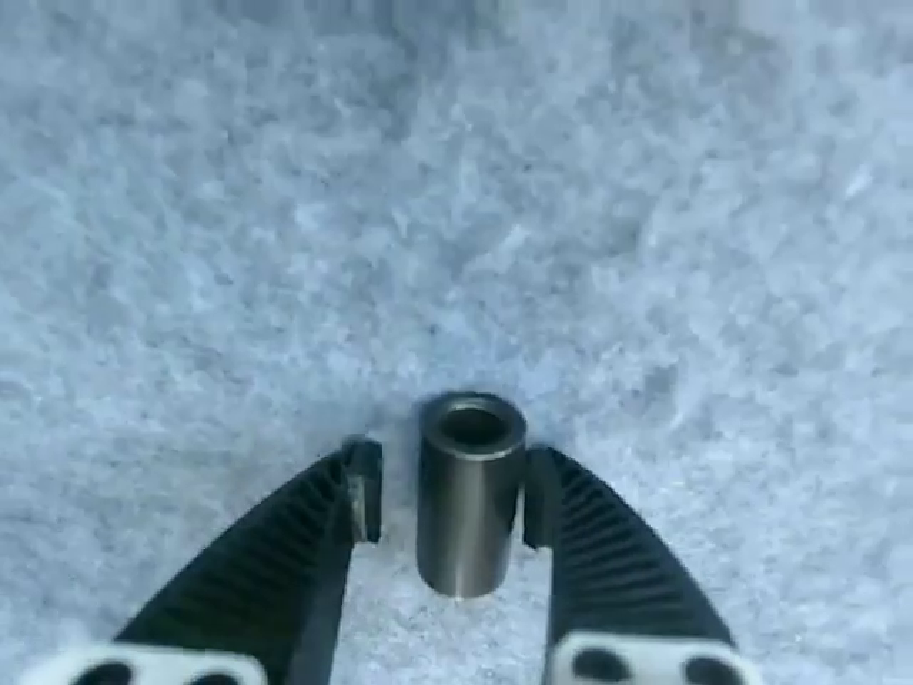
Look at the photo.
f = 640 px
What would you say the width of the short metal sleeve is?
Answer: 1.7cm
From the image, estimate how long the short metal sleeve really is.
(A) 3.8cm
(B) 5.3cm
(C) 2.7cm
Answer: A
